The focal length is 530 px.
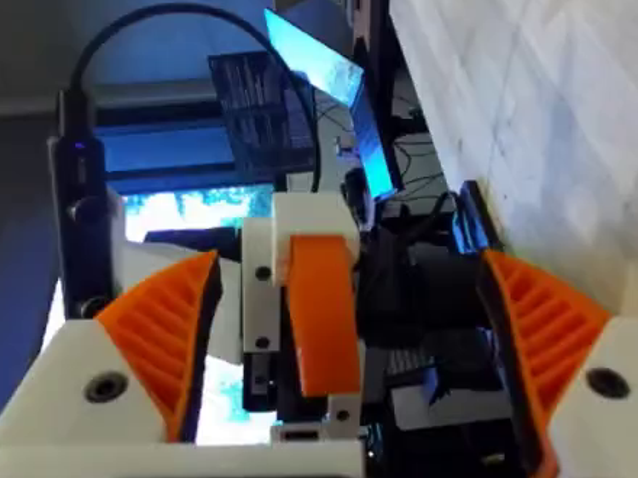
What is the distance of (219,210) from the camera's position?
3140 mm

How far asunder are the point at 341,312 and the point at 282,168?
6.449ft

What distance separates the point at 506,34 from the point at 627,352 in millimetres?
313

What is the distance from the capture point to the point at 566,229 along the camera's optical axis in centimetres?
31.3

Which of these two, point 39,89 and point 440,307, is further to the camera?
point 39,89

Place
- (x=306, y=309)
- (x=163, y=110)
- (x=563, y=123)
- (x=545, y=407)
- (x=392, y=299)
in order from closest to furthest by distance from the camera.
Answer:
1. (x=545, y=407)
2. (x=306, y=309)
3. (x=563, y=123)
4. (x=392, y=299)
5. (x=163, y=110)

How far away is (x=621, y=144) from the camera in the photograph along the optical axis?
0.823ft

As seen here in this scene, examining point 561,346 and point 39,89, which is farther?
point 39,89

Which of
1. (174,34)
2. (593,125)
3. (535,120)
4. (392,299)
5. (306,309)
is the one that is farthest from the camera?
(174,34)

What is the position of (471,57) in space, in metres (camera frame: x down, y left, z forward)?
(-0.157, -0.132, 0.450)

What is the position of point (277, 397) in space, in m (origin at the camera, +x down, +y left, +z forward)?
(0.088, 0.023, 0.295)

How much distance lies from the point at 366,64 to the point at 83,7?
2106 mm

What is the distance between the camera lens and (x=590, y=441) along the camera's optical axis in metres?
0.10

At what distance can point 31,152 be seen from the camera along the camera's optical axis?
2.98m

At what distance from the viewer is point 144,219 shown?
3.09 m

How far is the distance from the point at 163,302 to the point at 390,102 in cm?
97.9

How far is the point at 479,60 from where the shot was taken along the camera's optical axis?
0.43 metres

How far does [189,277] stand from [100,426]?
0.197ft

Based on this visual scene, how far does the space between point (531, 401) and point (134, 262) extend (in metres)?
0.26

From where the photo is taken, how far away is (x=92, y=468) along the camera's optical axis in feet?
0.31

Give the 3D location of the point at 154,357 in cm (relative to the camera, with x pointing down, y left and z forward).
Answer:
(2.8, 3.9, 12.7)

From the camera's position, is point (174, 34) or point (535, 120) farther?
point (174, 34)

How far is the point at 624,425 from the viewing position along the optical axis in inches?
3.96
